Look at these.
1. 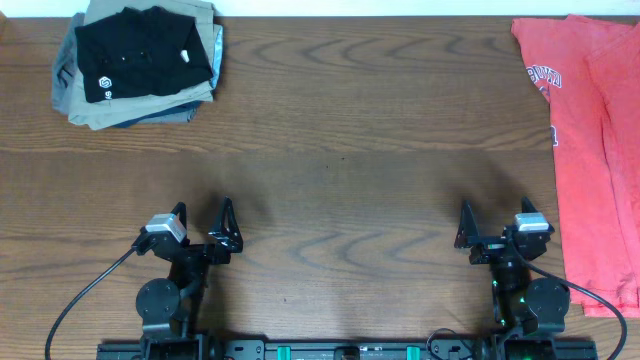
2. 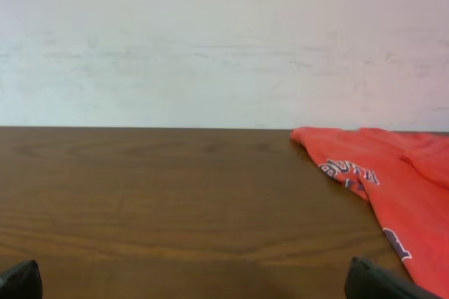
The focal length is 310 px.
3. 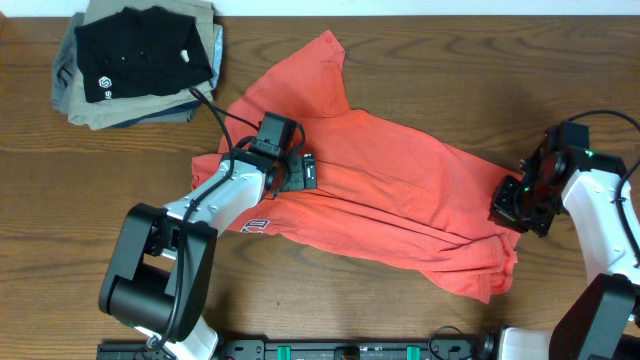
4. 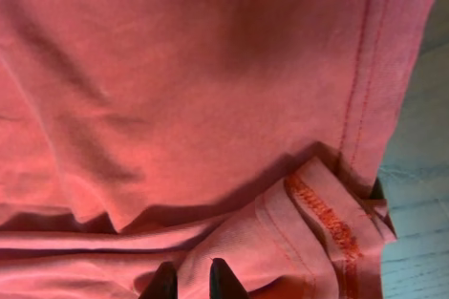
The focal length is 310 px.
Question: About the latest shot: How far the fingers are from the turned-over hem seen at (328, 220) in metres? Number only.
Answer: 0.082

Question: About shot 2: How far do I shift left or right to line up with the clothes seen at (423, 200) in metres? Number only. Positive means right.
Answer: +0.295

